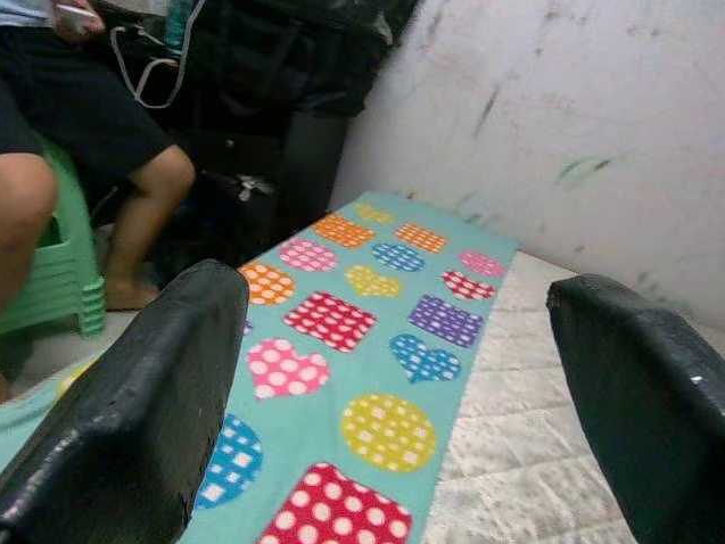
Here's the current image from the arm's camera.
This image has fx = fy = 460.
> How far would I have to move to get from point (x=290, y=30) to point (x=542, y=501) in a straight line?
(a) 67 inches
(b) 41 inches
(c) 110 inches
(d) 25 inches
b
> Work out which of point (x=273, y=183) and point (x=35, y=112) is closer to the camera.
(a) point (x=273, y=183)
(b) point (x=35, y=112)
b
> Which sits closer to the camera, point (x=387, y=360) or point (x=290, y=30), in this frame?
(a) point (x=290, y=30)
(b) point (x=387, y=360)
b
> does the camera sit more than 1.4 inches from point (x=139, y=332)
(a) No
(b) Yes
b
